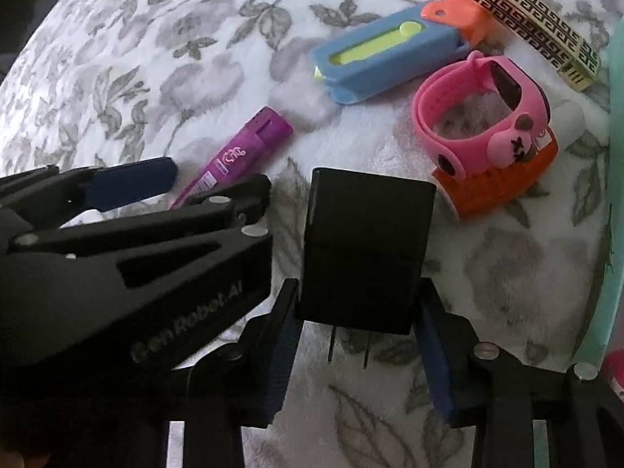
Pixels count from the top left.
Input: From the camera's view, can you rule out the black plug block at <368, 224> being to the left of the pink toy watch?
Output: no
Input: Turn the image a quarter turn anticlockwise: which of the pink toy watch or the black plug block at <368, 224> is then nearer the right-hand edge?
Output: the black plug block
Input: Claim one: the black plug block at <368, 224> sits left of the pink toy watch. Claim two: the black plug block at <368, 224> sits right of the pink toy watch. Which claim is false, the first claim or the second claim?
Output: the second claim
Input: Using screen coordinates where y increases downward, is the dy needed to move a cursor from the pink toy watch to the black plug block at <368, 224> positive or negative?
Output: positive
